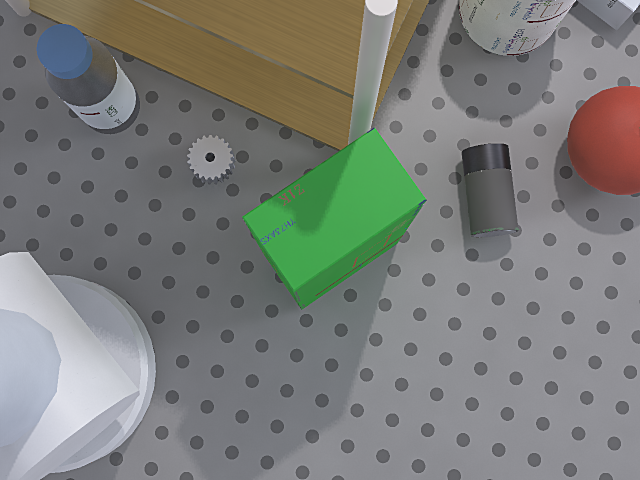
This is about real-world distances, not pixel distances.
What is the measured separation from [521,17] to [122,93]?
269 mm

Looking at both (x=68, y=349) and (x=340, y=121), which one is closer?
(x=68, y=349)

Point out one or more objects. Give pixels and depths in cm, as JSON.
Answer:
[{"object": "gear", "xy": [208, 152], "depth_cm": 61.9}, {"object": "battery", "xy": [489, 190], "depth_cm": 60.0}]

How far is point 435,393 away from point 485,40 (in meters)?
0.25

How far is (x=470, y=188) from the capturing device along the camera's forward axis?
609mm

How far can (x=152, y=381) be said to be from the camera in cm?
60.4

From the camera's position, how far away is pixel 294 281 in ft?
1.45

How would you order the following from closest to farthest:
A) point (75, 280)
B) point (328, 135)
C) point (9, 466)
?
point (9, 466) < point (75, 280) < point (328, 135)

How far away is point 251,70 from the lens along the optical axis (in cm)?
63.9

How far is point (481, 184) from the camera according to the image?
0.60m

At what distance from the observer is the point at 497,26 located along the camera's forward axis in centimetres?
59.7

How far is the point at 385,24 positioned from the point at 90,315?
0.32 metres

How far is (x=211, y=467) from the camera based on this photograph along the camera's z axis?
609 mm

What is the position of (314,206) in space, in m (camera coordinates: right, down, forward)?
(-0.003, -0.017, 0.448)

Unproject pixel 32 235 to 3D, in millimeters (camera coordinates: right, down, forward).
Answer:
(-207, -3, 630)

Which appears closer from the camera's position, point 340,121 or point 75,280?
point 75,280

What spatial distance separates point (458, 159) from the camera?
637mm
